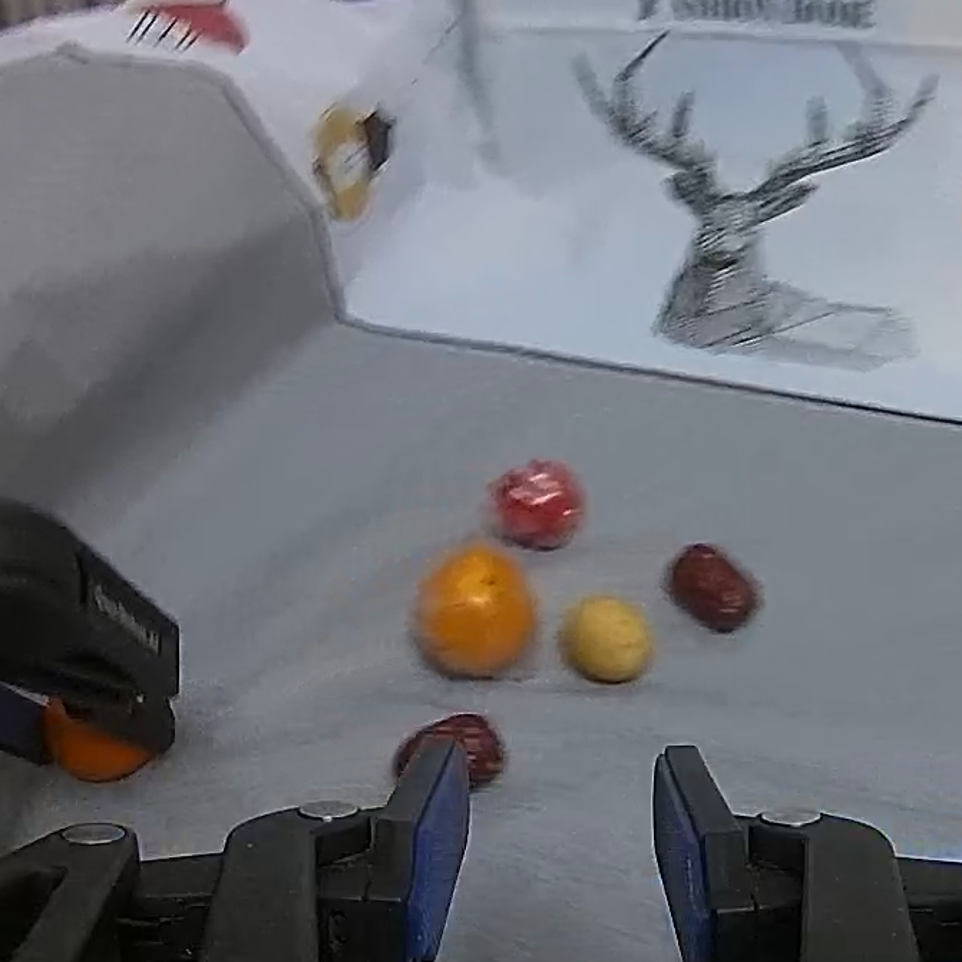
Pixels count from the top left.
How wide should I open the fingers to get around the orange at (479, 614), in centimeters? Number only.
4.0
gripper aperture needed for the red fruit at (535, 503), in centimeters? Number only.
3.3
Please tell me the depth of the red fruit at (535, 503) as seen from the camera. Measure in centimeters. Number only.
38.1
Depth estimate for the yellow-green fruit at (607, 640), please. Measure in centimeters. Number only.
33.2
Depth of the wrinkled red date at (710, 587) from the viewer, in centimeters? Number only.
35.2
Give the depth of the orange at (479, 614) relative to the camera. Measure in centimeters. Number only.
32.7
